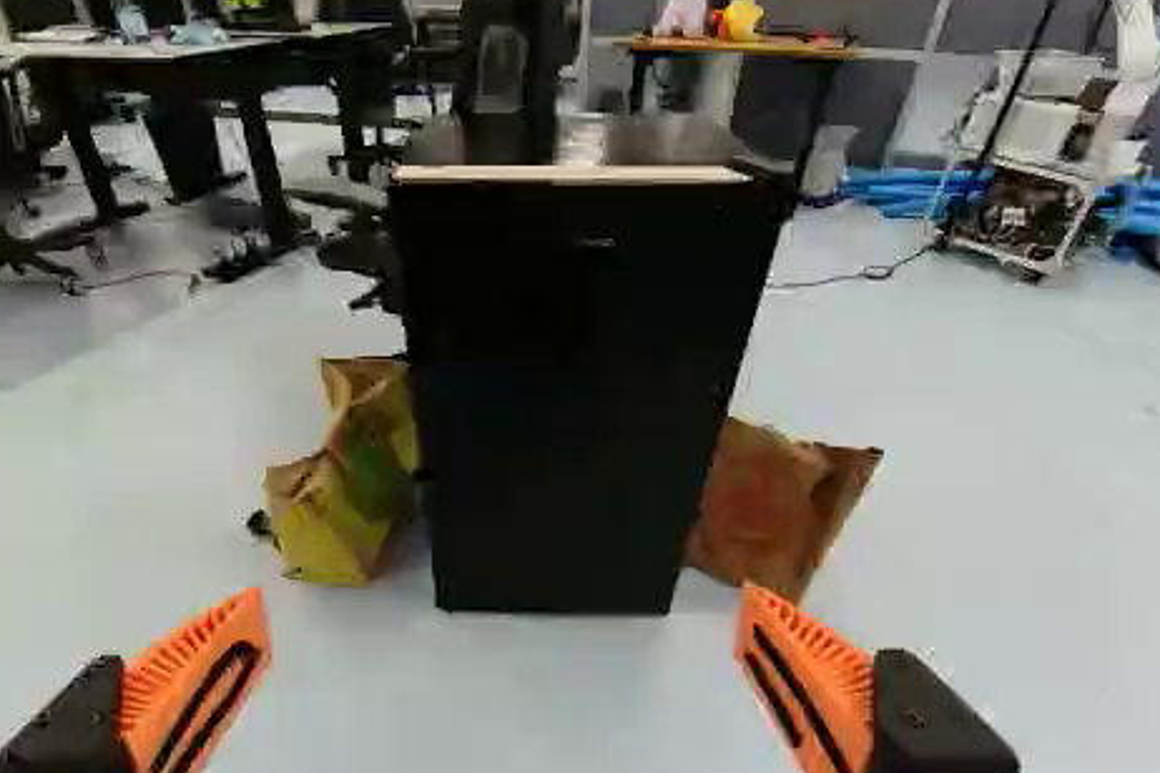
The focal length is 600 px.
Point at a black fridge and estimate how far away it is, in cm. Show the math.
Position in the image: (573, 400)
Opposite edges: (415, 386), (731, 395)
Span in the image = √((731 − 415)² + (395 − 386)²) = 316 px
Physical span ≈ 44.2 cm
Distance from the camera = focal length × physical span ÷ span in the image = 600 × 44.2 ÷ 316 = 83.9 cm
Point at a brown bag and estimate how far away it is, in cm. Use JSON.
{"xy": [764, 503], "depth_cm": 114.6}
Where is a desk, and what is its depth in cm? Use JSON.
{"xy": [794, 48], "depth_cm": 251.0}
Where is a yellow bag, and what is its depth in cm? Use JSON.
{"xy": [342, 493], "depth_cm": 117.1}
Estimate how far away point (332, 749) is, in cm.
96.7
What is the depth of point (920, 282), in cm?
234.5
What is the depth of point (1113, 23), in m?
2.156
